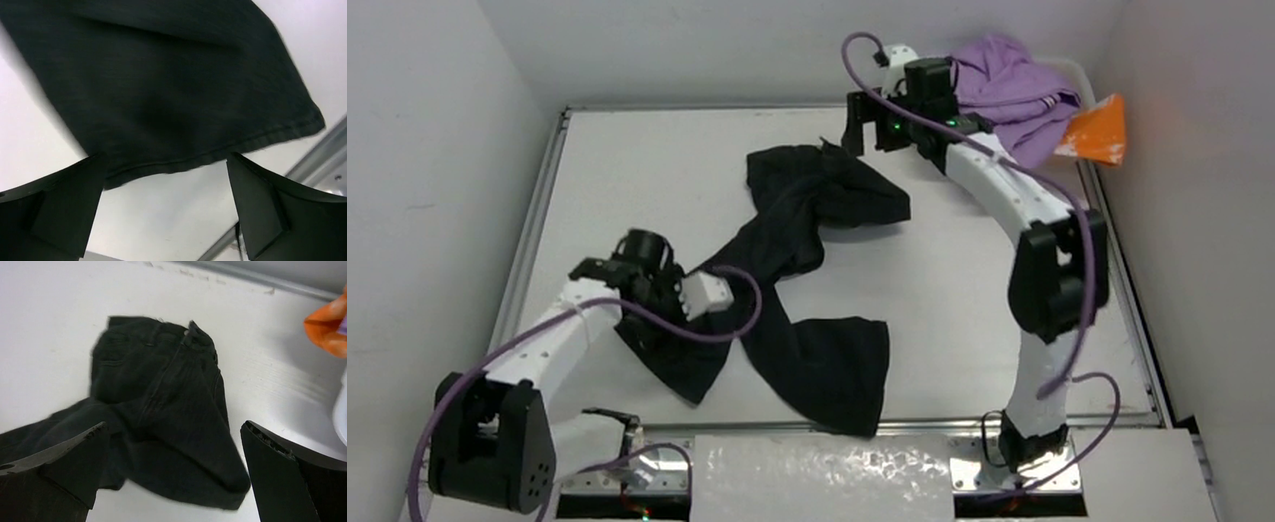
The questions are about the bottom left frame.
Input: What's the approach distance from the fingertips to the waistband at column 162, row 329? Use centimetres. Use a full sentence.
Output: The fingertips would draw level with the waistband at column 162, row 329 after a forward move of 22.7 centimetres.
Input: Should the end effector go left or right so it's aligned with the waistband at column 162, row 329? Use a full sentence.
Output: Relative to the end effector, the waistband at column 162, row 329 falls on the left.
